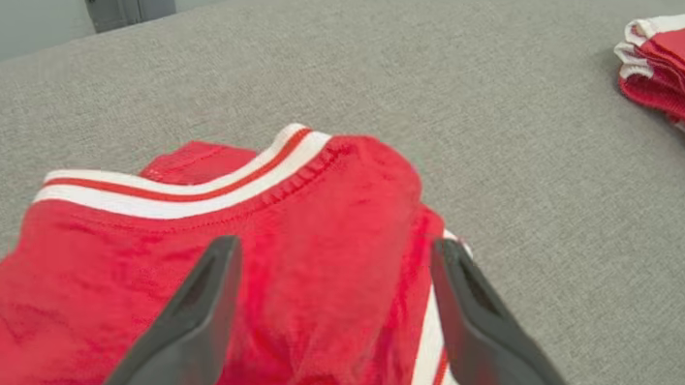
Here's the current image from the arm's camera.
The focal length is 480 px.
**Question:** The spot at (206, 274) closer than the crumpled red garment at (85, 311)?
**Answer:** yes

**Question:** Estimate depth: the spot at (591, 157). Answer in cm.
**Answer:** 32.2 centimetres

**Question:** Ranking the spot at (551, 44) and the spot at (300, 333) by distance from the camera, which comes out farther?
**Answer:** the spot at (551, 44)

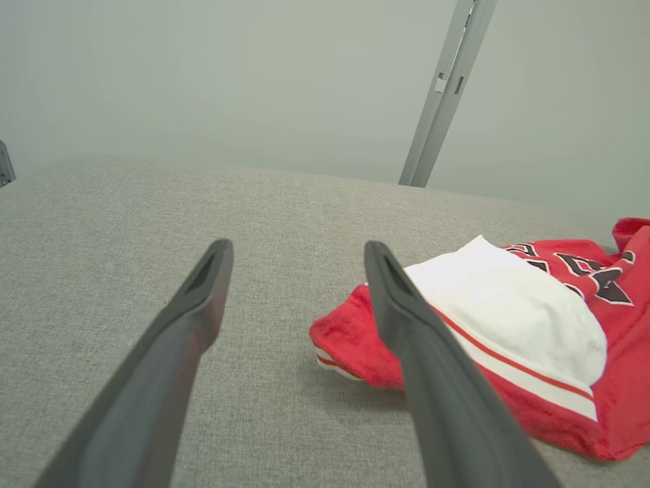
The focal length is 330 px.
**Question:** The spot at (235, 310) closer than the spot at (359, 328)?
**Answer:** no

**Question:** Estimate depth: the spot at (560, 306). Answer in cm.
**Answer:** 23.4 centimetres

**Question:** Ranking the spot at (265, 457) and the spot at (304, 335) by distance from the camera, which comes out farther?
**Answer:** the spot at (304, 335)

